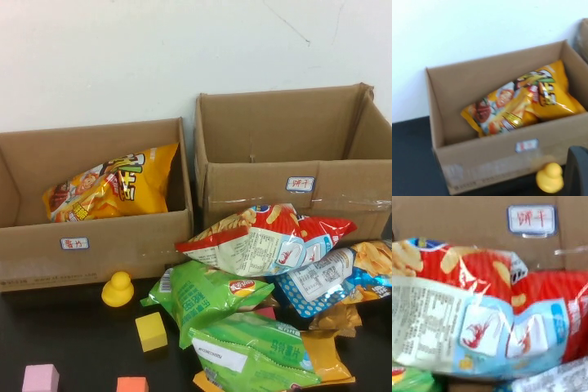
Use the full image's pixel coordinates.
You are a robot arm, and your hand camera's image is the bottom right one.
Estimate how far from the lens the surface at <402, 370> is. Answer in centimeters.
Looks like 43.2 cm.
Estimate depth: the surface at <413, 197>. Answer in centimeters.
I'd say 47.4 cm.
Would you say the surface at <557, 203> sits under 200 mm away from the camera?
No
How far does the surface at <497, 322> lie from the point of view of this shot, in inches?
Depth: 17.1 in.
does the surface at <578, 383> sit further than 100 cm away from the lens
No
